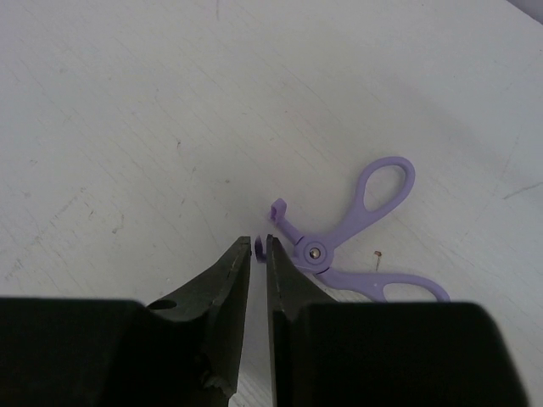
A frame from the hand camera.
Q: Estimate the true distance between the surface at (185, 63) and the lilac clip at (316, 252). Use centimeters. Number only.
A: 13.7
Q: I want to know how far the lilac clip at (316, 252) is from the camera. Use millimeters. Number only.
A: 163
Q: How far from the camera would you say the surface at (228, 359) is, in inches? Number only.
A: 3.7
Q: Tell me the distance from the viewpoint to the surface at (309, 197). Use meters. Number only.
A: 0.177
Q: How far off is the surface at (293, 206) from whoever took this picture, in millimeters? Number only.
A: 177
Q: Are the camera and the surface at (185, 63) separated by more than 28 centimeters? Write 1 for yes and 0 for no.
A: 0
